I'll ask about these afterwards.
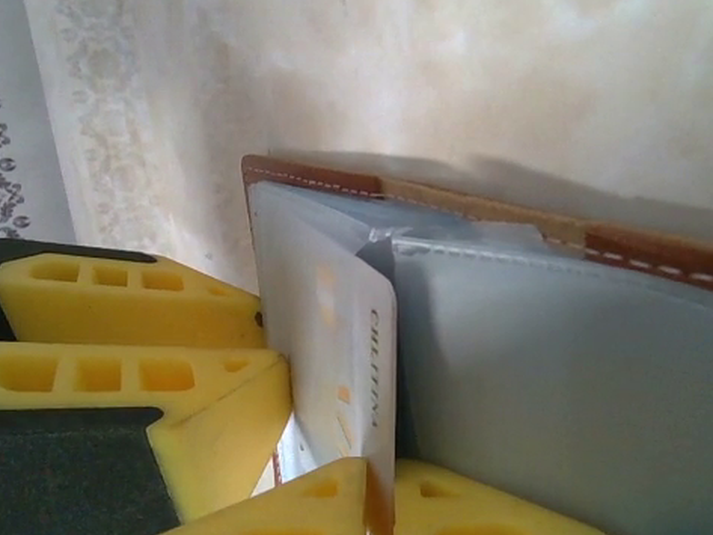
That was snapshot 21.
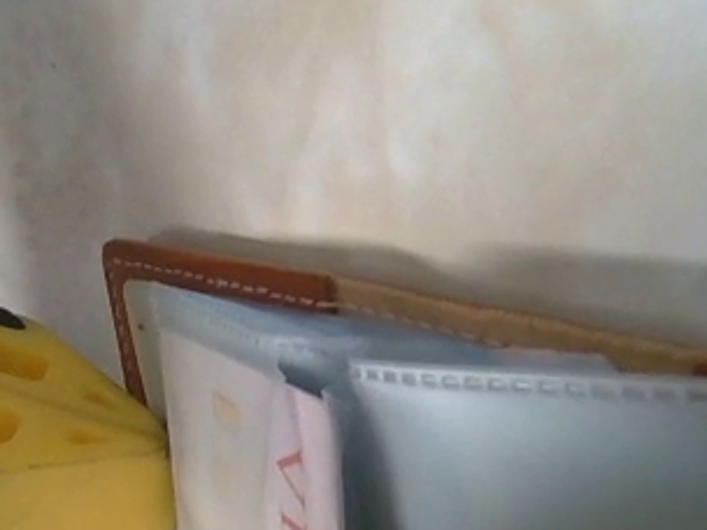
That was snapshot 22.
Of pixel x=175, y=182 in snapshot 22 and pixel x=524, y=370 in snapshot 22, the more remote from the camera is pixel x=175, y=182 in snapshot 22.
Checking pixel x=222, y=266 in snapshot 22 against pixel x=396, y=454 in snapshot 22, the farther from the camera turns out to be pixel x=222, y=266 in snapshot 22.
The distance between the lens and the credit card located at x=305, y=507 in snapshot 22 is 8.9 cm.
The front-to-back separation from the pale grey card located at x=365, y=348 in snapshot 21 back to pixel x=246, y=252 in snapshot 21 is 8.2 cm.
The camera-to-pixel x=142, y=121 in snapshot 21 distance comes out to 24.3 cm.
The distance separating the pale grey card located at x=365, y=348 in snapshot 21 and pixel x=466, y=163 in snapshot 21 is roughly 3.1 cm.
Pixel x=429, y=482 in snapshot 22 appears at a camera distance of 8.1 cm.
